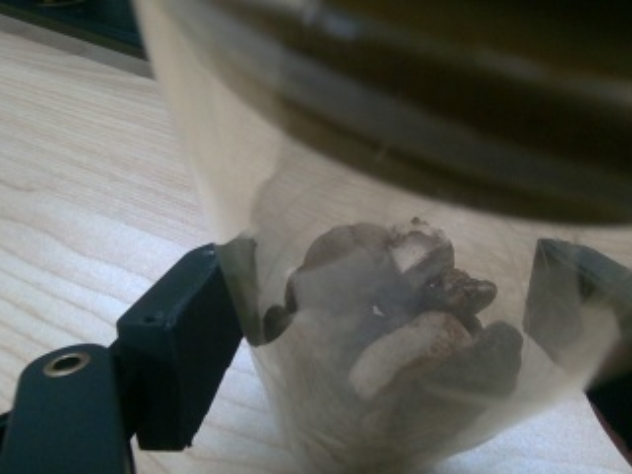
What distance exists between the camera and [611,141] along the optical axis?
182 mm

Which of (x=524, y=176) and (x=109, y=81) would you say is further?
(x=109, y=81)

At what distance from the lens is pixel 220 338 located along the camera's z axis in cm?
8.4

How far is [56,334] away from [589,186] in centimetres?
22.4

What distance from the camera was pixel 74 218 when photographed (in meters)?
0.19

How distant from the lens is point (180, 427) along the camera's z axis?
7.1 centimetres

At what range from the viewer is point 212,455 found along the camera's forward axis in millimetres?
141

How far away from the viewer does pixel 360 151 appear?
203mm

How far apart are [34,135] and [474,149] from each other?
0.21 m

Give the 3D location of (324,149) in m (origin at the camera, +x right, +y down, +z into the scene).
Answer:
(0.005, -0.042, 0.206)

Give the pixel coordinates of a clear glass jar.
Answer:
(401, 297)

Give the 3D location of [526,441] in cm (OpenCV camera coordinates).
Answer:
(7.2, 7.0, 14.1)

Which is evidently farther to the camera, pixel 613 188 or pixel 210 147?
pixel 210 147

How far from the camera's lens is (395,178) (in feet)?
0.65

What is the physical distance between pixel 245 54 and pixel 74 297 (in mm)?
135

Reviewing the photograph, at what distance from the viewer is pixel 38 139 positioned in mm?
219

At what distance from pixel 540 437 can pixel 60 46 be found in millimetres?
312

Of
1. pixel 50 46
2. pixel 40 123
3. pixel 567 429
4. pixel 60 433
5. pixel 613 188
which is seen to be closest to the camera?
pixel 60 433
